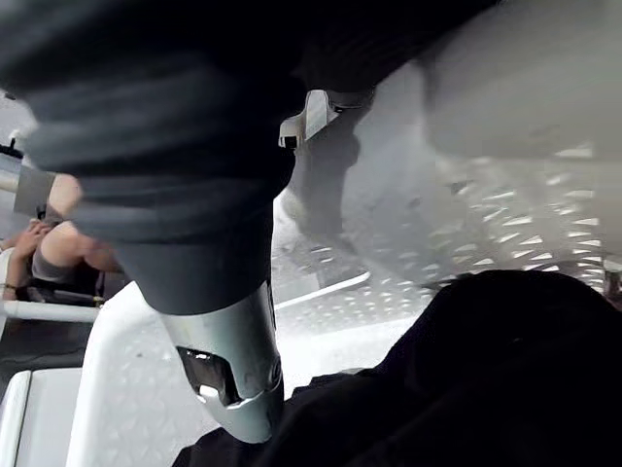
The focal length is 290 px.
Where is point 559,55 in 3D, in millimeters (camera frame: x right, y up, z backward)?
(68, 50, -77)

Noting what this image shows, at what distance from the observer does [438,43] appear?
3.45 inches

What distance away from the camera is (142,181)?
0.049 metres

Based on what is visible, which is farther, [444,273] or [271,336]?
[444,273]

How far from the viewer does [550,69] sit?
80 millimetres

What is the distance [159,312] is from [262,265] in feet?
0.078

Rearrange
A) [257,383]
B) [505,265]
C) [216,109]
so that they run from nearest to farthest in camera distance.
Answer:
[216,109], [257,383], [505,265]

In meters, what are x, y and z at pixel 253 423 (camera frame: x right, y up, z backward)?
(-0.013, -0.047, -0.076)

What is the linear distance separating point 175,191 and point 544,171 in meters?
0.116

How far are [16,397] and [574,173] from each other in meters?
0.522

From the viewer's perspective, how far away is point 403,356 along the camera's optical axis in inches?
5.06

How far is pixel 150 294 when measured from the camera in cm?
6.0

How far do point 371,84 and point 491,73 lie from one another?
3.4 centimetres

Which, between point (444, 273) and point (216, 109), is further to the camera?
point (444, 273)

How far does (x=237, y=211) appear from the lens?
0.055 metres

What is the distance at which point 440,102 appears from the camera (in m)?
0.096

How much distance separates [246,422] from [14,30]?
85mm

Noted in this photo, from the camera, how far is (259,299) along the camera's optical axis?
0.223 ft

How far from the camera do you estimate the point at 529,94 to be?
0.281 ft

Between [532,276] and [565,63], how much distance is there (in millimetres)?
87

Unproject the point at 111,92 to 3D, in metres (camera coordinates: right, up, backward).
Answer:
(-0.027, 0.021, -0.041)

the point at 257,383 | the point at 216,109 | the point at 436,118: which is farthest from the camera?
the point at 436,118
